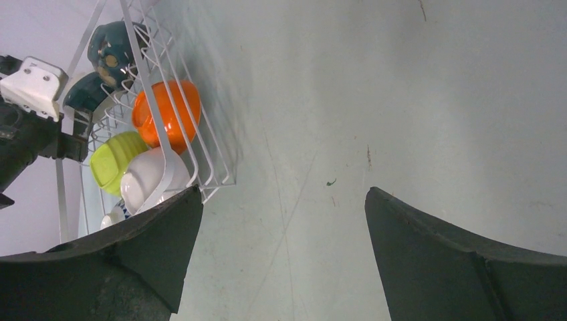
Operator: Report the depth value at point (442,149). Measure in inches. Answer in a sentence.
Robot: Looking through the camera, point (442,149) is about 9.2 in away.
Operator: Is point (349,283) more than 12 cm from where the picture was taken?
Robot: Yep
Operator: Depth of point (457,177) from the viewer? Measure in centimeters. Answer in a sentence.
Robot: From the lens, point (457,177) is about 22.4 cm away.
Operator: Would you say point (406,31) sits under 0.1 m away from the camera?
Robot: Nope
